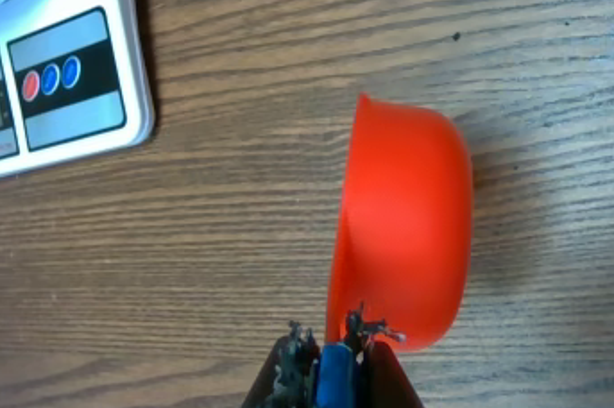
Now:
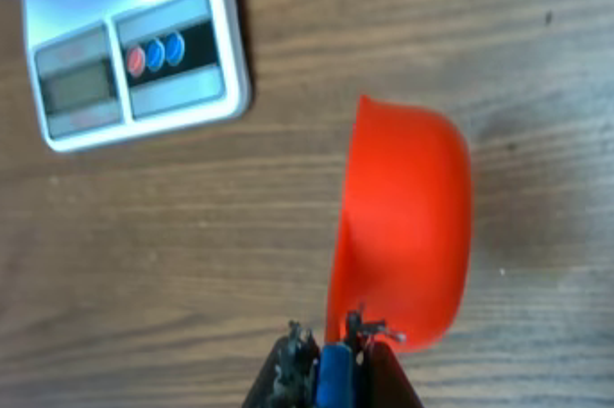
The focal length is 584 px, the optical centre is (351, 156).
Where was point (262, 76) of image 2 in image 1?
[166, 101]
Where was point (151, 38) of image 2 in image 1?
[45, 61]
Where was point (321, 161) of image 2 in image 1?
[228, 191]
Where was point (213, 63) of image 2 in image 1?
[113, 88]
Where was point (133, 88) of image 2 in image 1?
[29, 117]
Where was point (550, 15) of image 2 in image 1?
[458, 34]
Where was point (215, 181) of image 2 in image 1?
[119, 214]
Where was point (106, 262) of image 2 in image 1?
[4, 305]
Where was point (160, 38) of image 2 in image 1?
[55, 61]
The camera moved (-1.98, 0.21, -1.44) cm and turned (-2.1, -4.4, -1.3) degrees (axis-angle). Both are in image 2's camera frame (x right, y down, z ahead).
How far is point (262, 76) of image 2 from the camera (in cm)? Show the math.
Same point in image 1: (166, 101)
Lens distortion: small
With the camera's turn undone = (166, 101) rotated by (2.1, 4.4, 1.3) degrees = (215, 77)
Shift in x = 215 - 262 = -47 px
Pixels from centre = 215 - 351 = -136 px
Depth = (focal length * move right - pixels from centre * move ahead) / shift = (584 * (-1.98) - (-136) * (-1.44)) / (-47) = (-1156.32 - 195.84) / (-47) = -1352.16 / (-47) = 28.8 cm
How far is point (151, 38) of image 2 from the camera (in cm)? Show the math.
Same point in image 1: (45, 61)
Lens distortion: small
With the camera's turn undone = (45, 61) rotated by (2.1, 4.4, 1.3) degrees = (101, 36)
Shift in x = 101 - 151 = -50 px
Pixels from centre = 101 - 351 = -250 px
Depth = (focal length * move right - pixels from centre * move ahead) / shift = (584 * (-1.98) - (-250) * (-1.44)) / (-50) = (-1156.32 - 360) / (-50) = -1516.32 / (-50) = 30.3 cm
